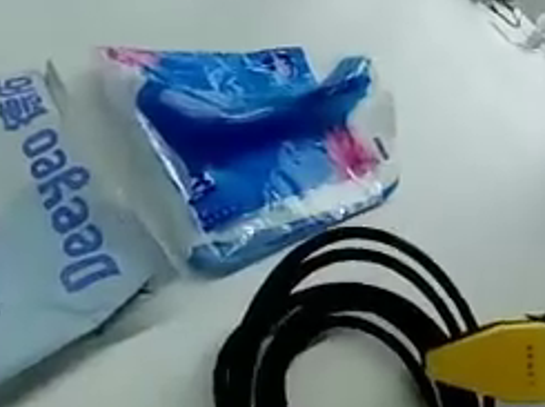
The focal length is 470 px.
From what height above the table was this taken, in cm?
13.1 cm.
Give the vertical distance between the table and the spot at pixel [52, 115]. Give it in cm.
2.0 cm.
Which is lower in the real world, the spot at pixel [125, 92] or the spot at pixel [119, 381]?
The spot at pixel [119, 381].
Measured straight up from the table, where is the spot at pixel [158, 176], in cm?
2.5 cm.
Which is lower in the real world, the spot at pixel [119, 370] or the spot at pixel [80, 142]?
The spot at pixel [119, 370].
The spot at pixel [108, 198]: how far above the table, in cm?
2.0 cm.
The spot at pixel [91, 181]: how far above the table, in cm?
2.0 cm.
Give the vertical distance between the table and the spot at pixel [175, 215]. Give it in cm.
1.7 cm.
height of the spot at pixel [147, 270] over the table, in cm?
1.8 cm.
